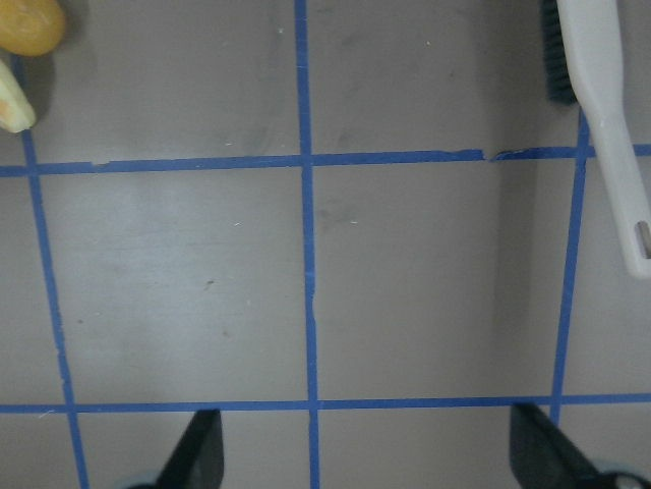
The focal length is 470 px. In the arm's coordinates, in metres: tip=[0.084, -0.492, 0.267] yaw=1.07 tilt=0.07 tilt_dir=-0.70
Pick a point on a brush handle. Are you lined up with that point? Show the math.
Brush handle: pixel (588, 20)
Going straight down, the gripper lands at: (347, 256)
Gap right in the image ≈ 0.173 m
Gap up in the image ≈ 0.180 m
Image right, in the arm's axes = (cos(yaw), sin(yaw)) = (cos(1.07), sin(1.07)) = (0.480, 0.877)
Image up, in the arm's axes = (-sin(yaw), cos(yaw)) = (-0.877, 0.480)
Move = gap right · image right + gap up · image up = 0.173 · (0.480, 0.877) + 0.180 · (-0.877, 0.480) = (-0.075, 0.238) m
New position = tip + move = (0.084, -0.492) + (-0.075, 0.238) = (0.009, -0.254) m
Length of the move = √((-0.075)² + 0.238²) = 0.250 m
Lined up (within 0.02 m)? 0.250 ≥ 0.02, so no
